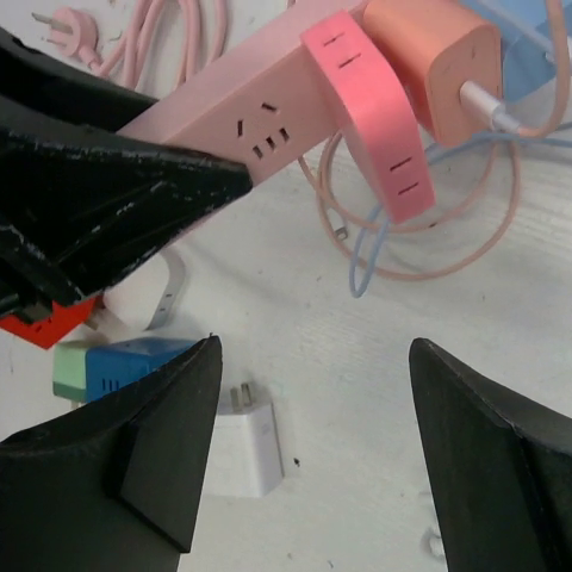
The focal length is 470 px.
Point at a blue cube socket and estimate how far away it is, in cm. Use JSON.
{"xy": [528, 70], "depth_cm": 15.7}
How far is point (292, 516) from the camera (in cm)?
32.6
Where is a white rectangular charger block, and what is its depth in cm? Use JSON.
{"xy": [244, 467], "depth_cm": 30.5}
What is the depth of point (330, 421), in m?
0.31
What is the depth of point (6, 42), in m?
0.15
